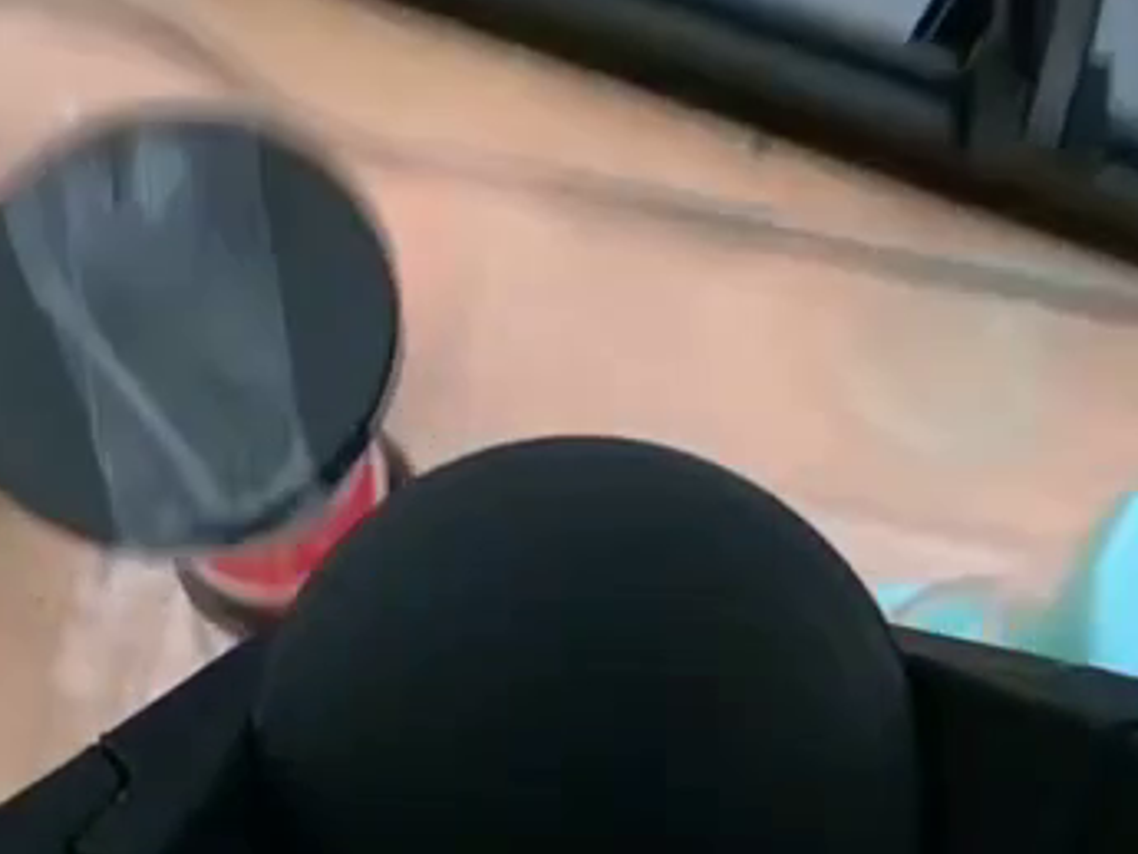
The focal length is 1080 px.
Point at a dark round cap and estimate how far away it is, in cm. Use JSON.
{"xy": [582, 730], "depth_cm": 7.3}
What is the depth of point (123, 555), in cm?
10.6
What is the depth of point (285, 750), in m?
0.076
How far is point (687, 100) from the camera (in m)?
0.233
